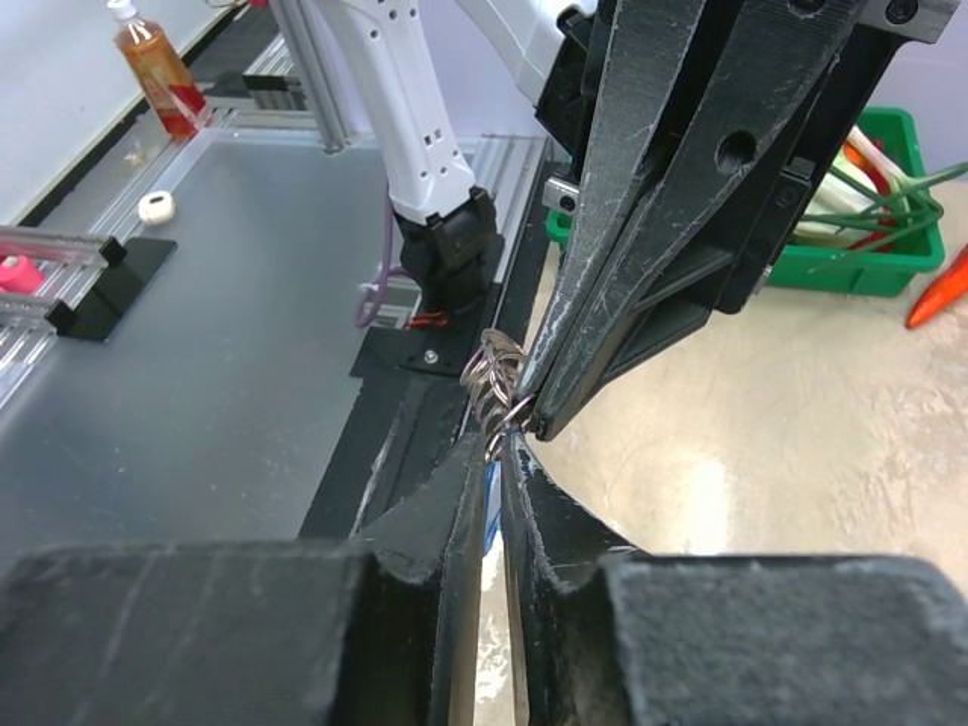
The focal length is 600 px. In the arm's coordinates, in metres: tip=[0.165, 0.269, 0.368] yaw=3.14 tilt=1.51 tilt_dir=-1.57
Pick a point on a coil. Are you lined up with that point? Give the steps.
Coil: at (495, 369)
Where the gripper would land if it went straight down: (490, 443)
Gap right in the image ≈ 0.002 m
Gap up in the image ≈ 0.020 m
Image right, in the arm's axes = (cos(yaw), sin(yaw)) = (cos(3.14), sin(3.14)) = (-1.000, 0.002)
Image up, in the arm's axes = (-sin(yaw), cos(yaw)) = (-0.002, -1.000)
Move = gap right × image right + gap up × image up = 0.002 × (-1.000, 0.002) + 0.020 × (-0.002, -1.000) = (-0.002, -0.020) m
Target = tip + move = (0.165, 0.269) + (-0.002, -0.020) = (0.163, 0.249) m
Length of the move = √((-0.002)² + (-0.020)²) = 0.02010 m
Lined up (within 0.02 m)? 0.02010 ≥ 0.02, so no
